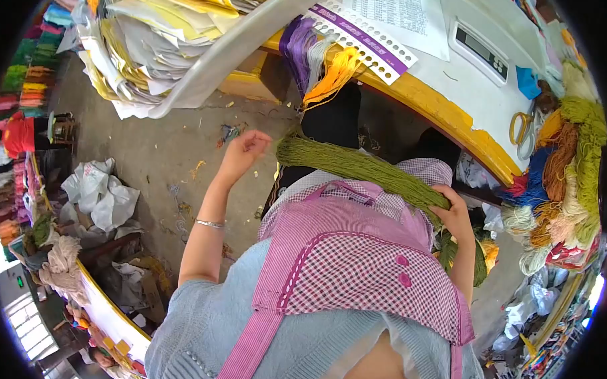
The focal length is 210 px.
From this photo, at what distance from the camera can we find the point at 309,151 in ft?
1.414

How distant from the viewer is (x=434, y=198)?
37.9 cm

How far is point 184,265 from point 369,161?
1.388 ft

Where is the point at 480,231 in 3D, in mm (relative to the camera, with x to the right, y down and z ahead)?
(880, 200, 726)

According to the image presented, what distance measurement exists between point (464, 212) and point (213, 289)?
1.532 feet

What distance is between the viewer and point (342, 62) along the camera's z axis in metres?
0.276

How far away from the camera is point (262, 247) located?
8.68 inches

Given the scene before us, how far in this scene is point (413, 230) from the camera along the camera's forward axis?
397 mm

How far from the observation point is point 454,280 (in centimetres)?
32.1

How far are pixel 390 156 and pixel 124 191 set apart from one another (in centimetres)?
159.5

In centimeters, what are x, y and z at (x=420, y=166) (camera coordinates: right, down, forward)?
(28.3, -5.7, 43.9)

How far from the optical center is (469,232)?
1.050 feet

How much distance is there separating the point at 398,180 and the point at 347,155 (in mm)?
120

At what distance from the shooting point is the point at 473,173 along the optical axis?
648 millimetres

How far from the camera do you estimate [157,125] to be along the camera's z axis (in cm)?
104.5

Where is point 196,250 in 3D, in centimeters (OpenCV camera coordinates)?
(-20.0, 11.3, 33.9)

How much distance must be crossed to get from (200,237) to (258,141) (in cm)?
24.1

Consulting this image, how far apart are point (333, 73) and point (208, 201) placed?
33.0 cm
